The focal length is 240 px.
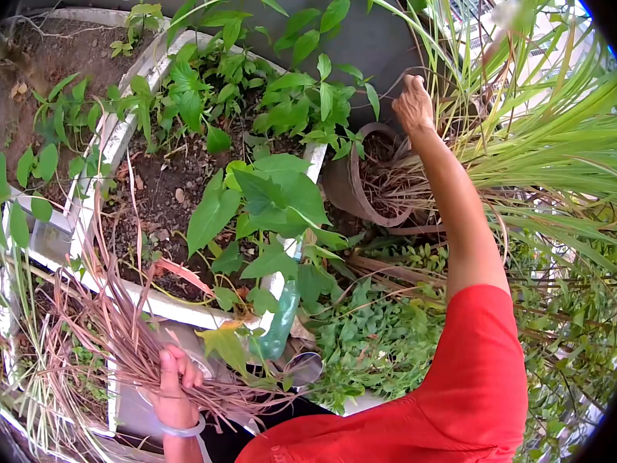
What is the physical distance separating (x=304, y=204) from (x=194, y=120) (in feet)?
0.518

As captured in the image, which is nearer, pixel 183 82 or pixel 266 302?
pixel 183 82

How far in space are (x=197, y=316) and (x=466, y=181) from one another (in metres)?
0.479

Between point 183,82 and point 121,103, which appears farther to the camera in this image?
point 121,103

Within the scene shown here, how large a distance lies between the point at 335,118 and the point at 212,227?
0.970ft

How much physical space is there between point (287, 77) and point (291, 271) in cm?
25.8

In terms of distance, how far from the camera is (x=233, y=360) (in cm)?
31.9

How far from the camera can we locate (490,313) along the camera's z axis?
161 mm

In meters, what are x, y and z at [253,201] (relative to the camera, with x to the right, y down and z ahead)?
(-0.067, -0.037, 0.283)

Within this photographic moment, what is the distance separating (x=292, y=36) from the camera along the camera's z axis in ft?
1.014

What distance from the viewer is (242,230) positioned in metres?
0.326

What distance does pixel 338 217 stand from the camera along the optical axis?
0.811m

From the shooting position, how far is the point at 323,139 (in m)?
0.439

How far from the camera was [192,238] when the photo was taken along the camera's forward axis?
11.09 inches

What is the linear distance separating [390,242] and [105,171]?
88.3 cm

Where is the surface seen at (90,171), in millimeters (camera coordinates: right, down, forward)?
(-389, -106, 279)

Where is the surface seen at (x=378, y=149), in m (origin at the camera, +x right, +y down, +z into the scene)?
(0.193, -0.220, 0.598)

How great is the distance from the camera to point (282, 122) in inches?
13.44

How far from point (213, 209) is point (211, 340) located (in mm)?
210

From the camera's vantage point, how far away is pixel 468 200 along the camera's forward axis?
0.782 feet
